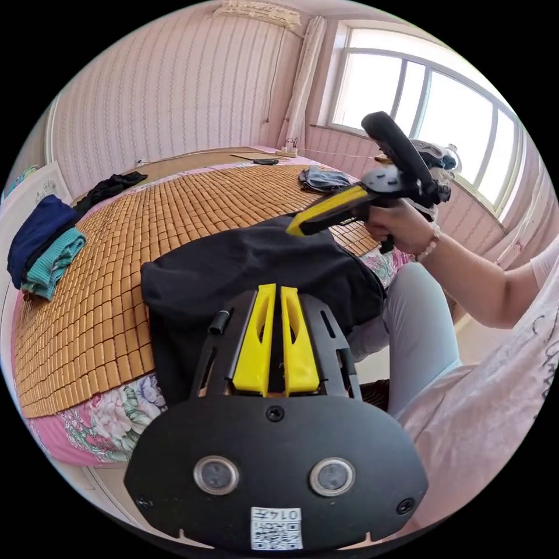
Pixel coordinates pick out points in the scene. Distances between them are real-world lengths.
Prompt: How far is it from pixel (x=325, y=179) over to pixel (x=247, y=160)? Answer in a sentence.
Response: Pixel (x=247, y=160) lies at a distance from pixel (x=325, y=179) of about 627 mm.

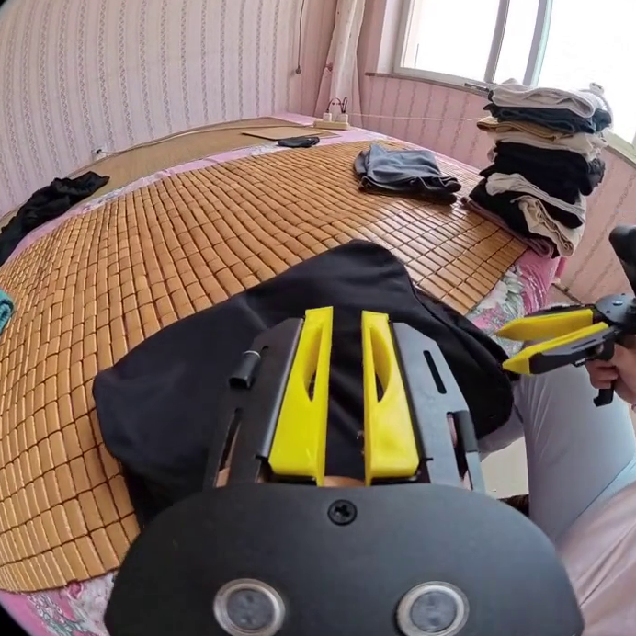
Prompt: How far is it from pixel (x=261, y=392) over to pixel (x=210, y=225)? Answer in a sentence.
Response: Pixel (x=210, y=225) lies at a distance from pixel (x=261, y=392) of about 473 mm.

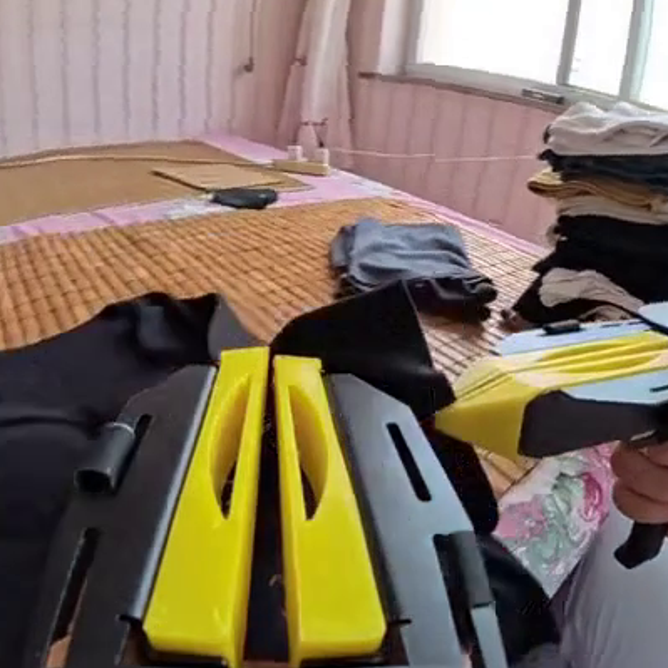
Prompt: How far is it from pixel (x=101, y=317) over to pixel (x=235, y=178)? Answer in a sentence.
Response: Pixel (x=235, y=178) lies at a distance from pixel (x=101, y=317) of about 904 mm.

